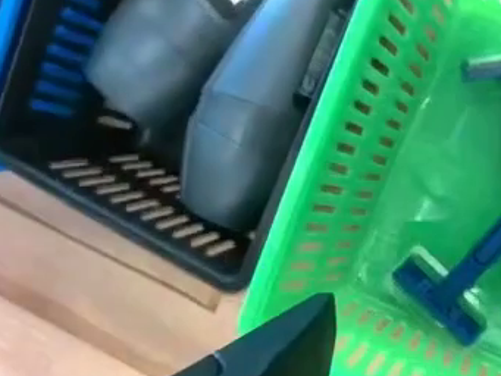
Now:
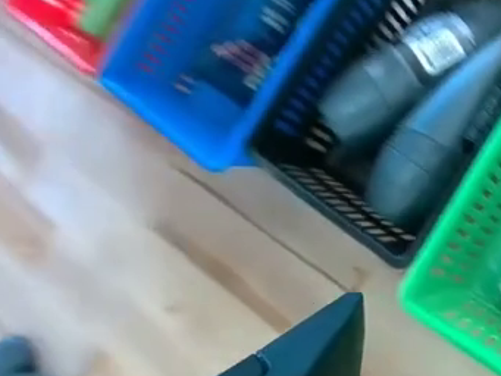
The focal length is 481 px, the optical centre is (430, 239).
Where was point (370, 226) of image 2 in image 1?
[197, 233]
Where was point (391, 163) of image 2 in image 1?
[200, 143]
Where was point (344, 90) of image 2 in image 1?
[117, 41]
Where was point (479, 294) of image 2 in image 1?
[365, 288]
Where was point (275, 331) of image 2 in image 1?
[130, 367]
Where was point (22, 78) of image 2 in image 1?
out of view
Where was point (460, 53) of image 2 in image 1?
out of view
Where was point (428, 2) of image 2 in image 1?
out of view
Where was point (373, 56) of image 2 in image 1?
out of view
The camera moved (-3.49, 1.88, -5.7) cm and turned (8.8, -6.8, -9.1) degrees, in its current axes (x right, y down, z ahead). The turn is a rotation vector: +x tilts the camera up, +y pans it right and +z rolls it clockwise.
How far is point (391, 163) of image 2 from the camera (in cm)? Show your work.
In image 1: (200, 143)
Lens distortion: small
Corrected for the turn = (200, 143) rotated by (-8.8, 6.8, 9.1) degrees = (282, 192)
Parallax in x = 282 - 391 = -109 px
Pixels from centre = 282 - 430 = -148 px
Depth = (focal length × move right - pixels from centre × move ahead) / parallax = (481 × (-3.49) - (-148) × (-5.7)) / (-109) = (-1678.69 - 843.6) / (-109) = -2522.29 / (-109) = 23.1 cm
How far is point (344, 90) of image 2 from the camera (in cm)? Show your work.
In image 1: (117, 41)
Lens distortion: small
Corrected for the turn = (117, 41) rotated by (-8.8, 6.8, 9.1) degrees = (231, 95)
Parallax in x = 231 - 344 = -113 px
Pixels from centre = 231 - 430 = -199 px
Depth = (focal length × move right - pixels from centre × move ahead) / parallax = (481 × (-3.49) - (-199) × (-5.7)) / (-113) = (-1678.69 - 1134.3) / (-113) = -2812.99 / (-113) = 24.9 cm
